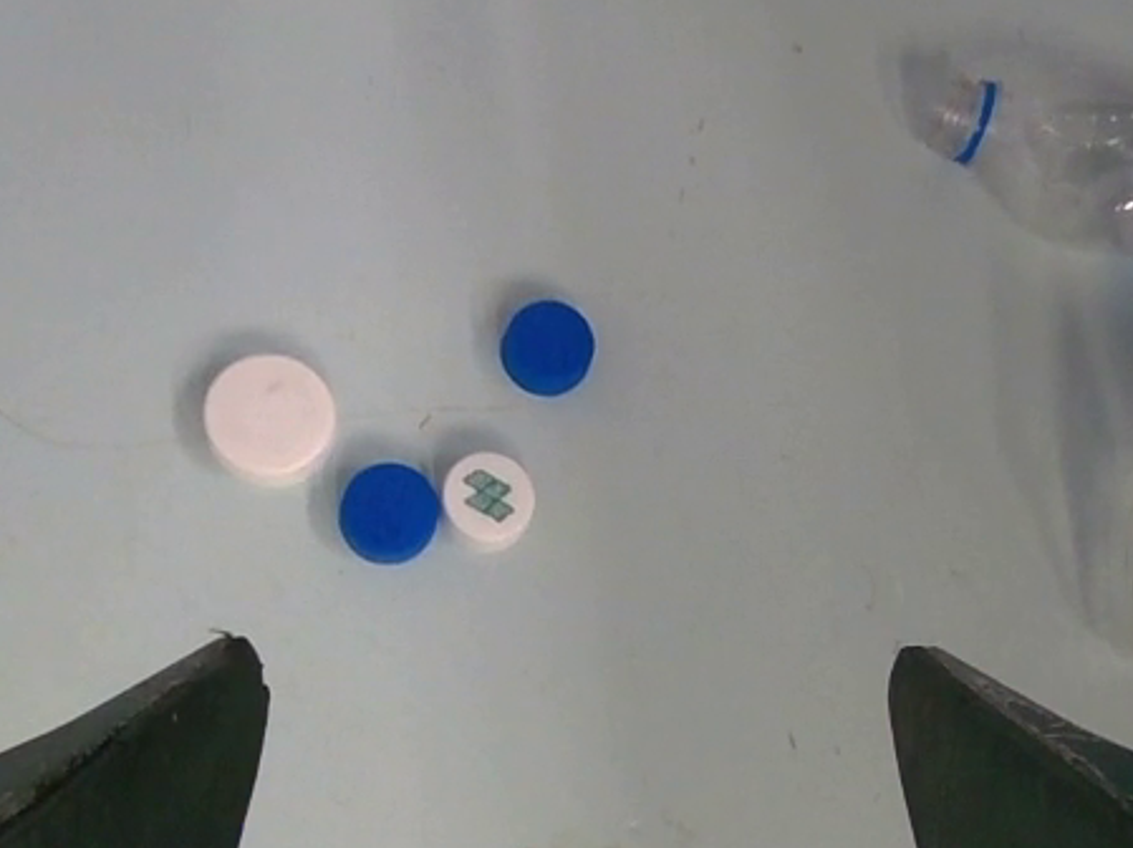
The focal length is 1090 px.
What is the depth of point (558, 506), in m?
0.356
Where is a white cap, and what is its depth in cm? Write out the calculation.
Location: (268, 400)
Opposite edges: (205, 418), (336, 418)
Apparent size = 336 − 205 = 131 px
Actual size ≈ 3.9 cm
Depth = focal length × actual size / apparent size = 1090 × 3.9 / 131 = 32.5 cm
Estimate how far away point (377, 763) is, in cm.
32.5
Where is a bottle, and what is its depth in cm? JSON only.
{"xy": [1124, 172], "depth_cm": 39.5}
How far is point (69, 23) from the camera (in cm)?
35.6
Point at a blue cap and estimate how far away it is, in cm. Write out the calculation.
Location: (387, 500)
Opposite edges: (339, 513), (440, 513)
Apparent size = 440 − 339 = 101 px
Actual size ≈ 3.1 cm
Depth = focal length × actual size / apparent size = 1090 × 3.1 / 101 = 33.5 cm
